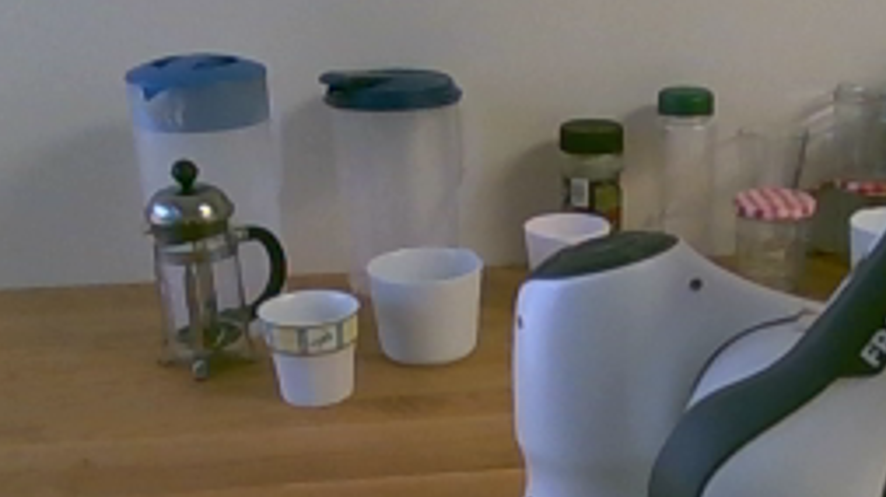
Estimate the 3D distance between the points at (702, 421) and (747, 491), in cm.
3.2
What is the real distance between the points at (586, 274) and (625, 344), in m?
0.034
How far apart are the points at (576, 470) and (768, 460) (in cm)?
13.1
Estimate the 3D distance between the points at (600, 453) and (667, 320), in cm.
6.4
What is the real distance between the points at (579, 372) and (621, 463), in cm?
4.5
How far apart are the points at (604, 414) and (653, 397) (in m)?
0.023
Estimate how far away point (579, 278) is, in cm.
58.7
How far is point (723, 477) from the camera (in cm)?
50.8
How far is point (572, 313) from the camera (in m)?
0.591
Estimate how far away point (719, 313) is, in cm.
60.0
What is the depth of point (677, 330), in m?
0.599
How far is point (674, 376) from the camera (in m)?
0.603
